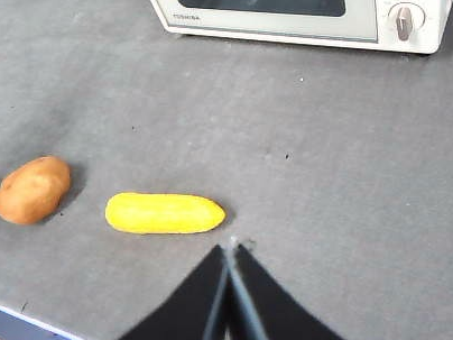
the yellow corn cob grasp width - 0.040 meters.
the yellow corn cob size along longest axis - 0.130 meters.
the rounded orange-brown vegetable at pixel 28,194 depth - 0.578 meters.
